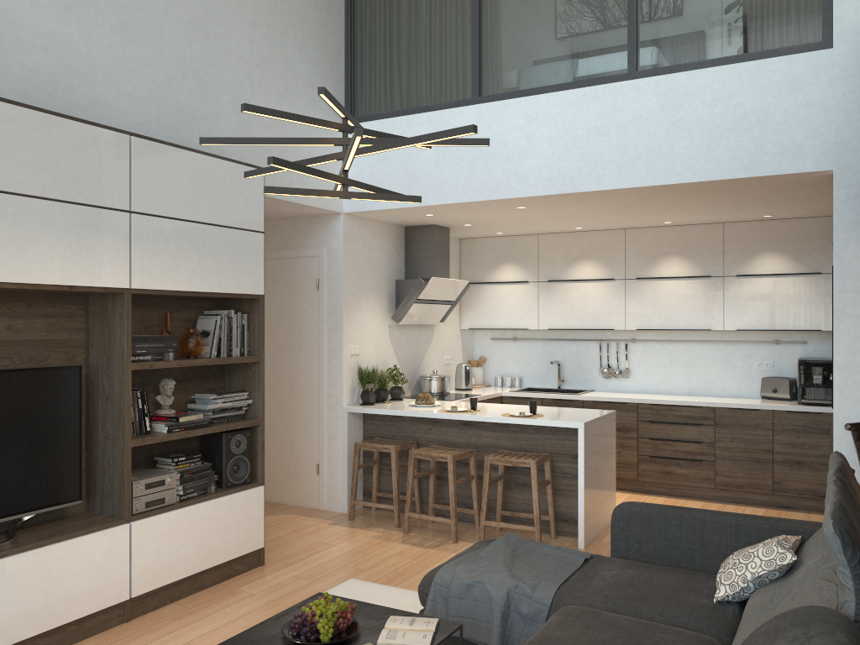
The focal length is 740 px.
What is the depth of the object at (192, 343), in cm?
432.7
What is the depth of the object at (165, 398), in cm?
427.7
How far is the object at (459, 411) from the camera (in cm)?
567.2
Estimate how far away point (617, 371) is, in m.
7.244
